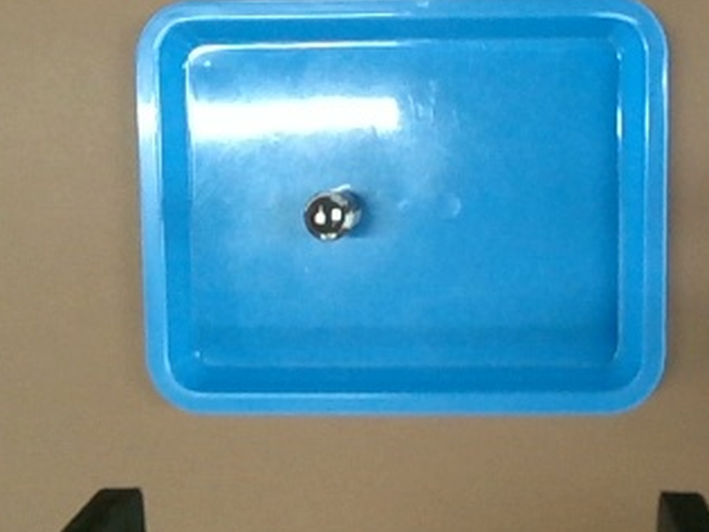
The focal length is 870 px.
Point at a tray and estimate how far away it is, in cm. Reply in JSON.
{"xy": [404, 19], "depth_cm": 54.7}
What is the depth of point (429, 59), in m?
0.57
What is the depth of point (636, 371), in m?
0.56
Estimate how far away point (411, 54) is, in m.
0.57
